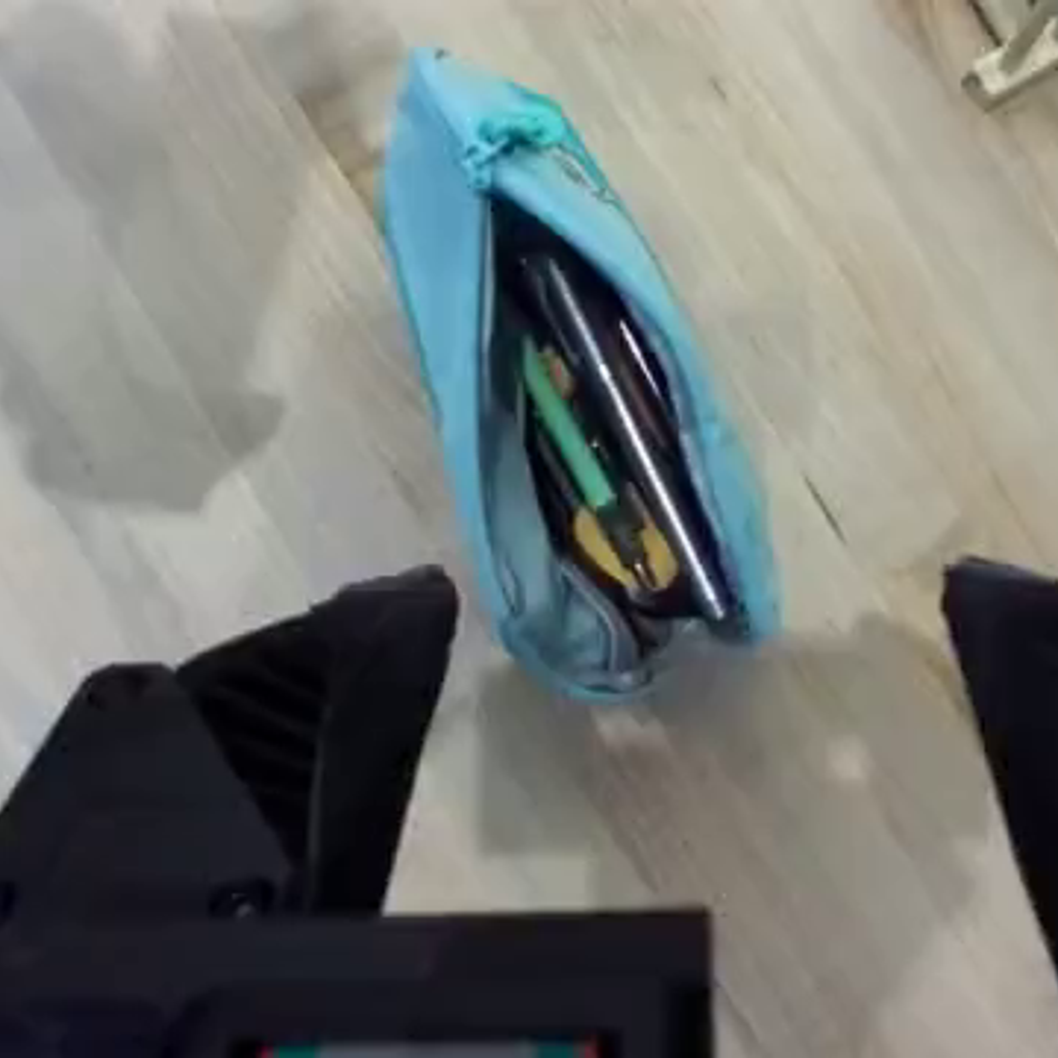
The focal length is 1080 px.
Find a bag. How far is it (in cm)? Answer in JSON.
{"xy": [512, 236], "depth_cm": 35.9}
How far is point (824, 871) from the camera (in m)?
0.406
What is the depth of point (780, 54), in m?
0.435
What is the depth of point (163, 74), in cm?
41.8
